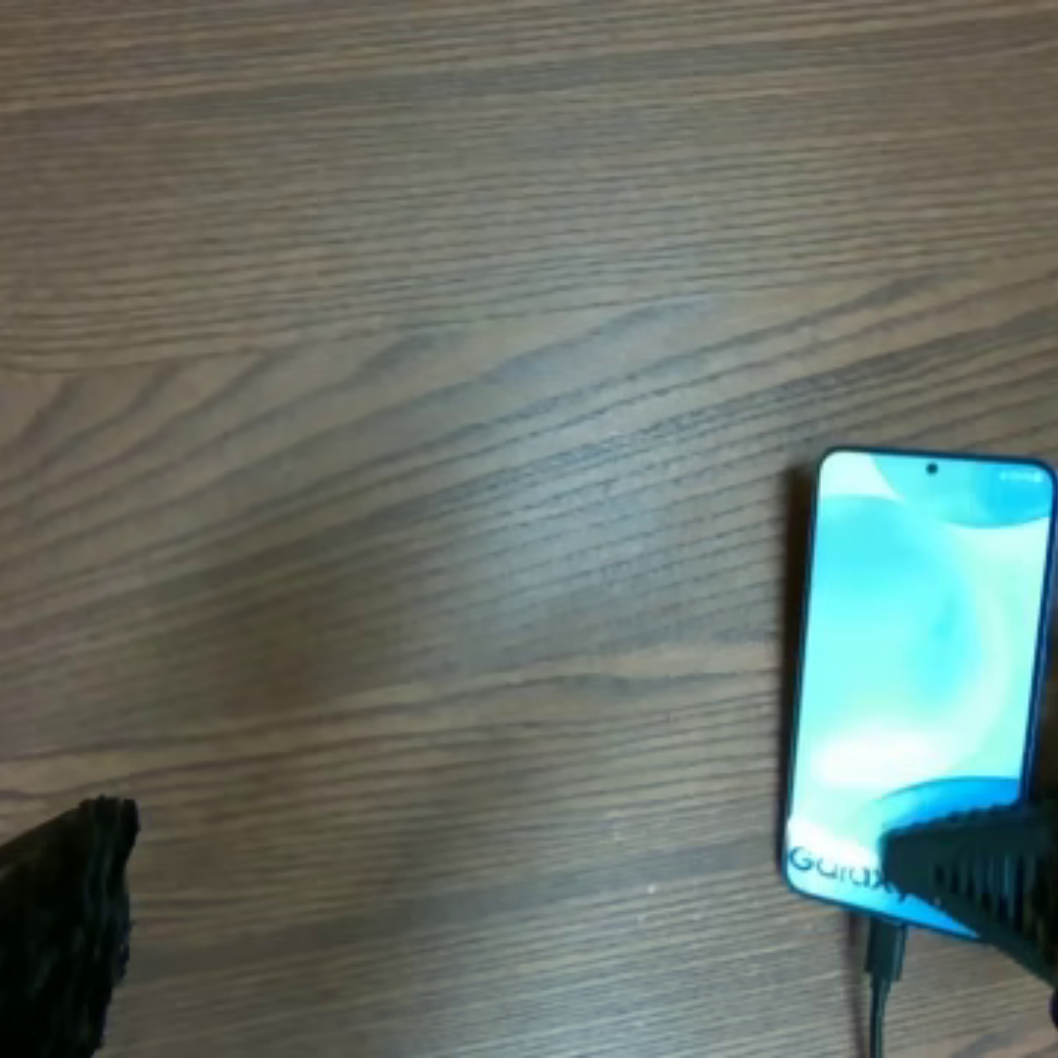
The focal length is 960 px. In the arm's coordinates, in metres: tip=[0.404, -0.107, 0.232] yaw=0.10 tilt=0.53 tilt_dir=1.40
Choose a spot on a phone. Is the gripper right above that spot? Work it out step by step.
Phone: at (936, 518)
Where the gripper would land: (492, 666)
Error right in the picture ≈ 0.146 m
Error up in the picture ≈ 0.051 m
Picture right, in the arm's axes = (cos(yaw), sin(yaw)) = (cos(0.10), sin(0.10)) = (0.995, 0.100)
Picture up, in the arm's axes = (-sin(yaw), cos(yaw)) = (-0.100, 0.995)
Move = error right * picture right + error up * picture up = 0.146 * (0.995, 0.100) + 0.051 * (-0.100, 0.995) = (0.140, 0.065) m
Goal = tip + move = (0.404, -0.107) + (0.140, 0.065) = (0.544, -0.042) m
Length of the move = sqrt(0.140^2 + 0.065^2) = 0.154 m
Lined up (within 0.02 m)? 0.154 >= 0.02, so no
